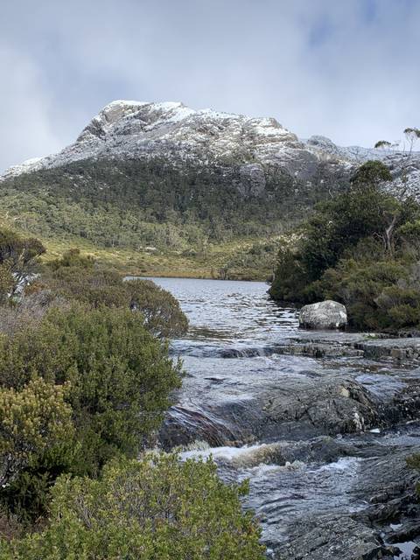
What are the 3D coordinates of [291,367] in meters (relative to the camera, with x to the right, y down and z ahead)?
(3.04, 3.27, 17.72)

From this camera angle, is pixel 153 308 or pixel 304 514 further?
pixel 153 308

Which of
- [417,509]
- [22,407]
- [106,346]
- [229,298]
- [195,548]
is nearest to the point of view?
[195,548]

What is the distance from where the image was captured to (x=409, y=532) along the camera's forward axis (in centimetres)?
700

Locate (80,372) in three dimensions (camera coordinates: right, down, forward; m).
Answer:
(-2.49, 1.78, 9.20)

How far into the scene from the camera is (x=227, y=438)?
11.1m

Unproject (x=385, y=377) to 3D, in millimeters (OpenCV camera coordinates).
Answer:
(5876, 3268, 15977)

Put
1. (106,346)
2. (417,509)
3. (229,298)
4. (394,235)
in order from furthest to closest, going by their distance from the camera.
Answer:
(229,298), (394,235), (106,346), (417,509)

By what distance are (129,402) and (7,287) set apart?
12.9 m

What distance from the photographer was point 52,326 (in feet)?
30.9

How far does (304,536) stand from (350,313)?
27.7 metres

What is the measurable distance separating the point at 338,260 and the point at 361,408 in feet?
130

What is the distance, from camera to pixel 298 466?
32.2 feet

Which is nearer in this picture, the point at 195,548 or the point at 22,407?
the point at 195,548

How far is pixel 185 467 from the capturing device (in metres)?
5.63

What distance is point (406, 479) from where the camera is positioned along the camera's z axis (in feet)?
28.6

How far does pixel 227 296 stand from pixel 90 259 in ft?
71.1

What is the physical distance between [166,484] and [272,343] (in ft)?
60.8

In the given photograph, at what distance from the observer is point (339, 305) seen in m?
33.0

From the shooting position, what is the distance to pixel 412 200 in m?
51.0

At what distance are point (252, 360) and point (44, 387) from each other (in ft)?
43.7

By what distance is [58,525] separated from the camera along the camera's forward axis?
425 cm

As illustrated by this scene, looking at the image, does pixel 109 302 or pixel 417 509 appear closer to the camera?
pixel 417 509
